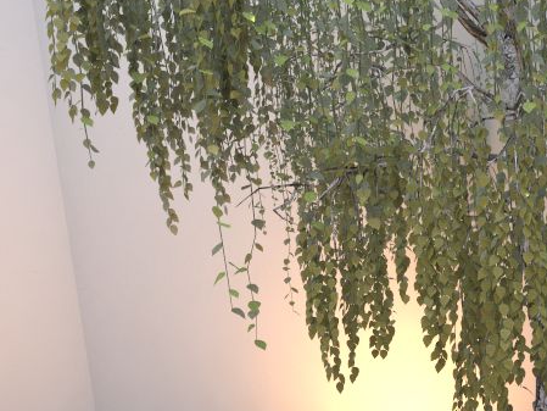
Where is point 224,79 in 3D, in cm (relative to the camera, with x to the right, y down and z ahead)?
(-11, -28, 255)

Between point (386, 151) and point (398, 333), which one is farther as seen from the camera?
point (398, 333)

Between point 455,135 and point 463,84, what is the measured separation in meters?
1.55

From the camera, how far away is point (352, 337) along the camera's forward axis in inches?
96.3

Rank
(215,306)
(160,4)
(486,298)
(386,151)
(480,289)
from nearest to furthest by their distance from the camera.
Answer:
(486,298)
(480,289)
(386,151)
(160,4)
(215,306)

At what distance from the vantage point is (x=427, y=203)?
208cm

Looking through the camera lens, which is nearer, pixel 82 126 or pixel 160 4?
pixel 160 4

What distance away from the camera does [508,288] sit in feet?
6.19

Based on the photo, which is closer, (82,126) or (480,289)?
(480,289)

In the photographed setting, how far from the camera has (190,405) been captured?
4.48 m

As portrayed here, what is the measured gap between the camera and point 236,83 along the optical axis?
2582mm

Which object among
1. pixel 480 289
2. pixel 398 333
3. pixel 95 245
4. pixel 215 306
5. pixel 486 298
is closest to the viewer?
pixel 486 298

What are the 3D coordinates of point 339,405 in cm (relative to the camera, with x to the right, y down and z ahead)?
(23, 76, 404)

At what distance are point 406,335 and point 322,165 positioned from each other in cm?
158

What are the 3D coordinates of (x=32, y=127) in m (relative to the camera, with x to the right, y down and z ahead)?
(-0.93, -0.29, 4.79)

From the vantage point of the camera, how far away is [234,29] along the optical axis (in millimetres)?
2293

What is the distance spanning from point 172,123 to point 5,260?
2.11m

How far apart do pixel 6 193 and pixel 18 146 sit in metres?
0.20

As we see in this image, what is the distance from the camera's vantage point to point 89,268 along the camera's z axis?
15.7 feet

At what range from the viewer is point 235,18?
2281 mm

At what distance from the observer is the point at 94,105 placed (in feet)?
15.5

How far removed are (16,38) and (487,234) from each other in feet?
10.4

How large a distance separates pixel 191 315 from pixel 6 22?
1362 millimetres
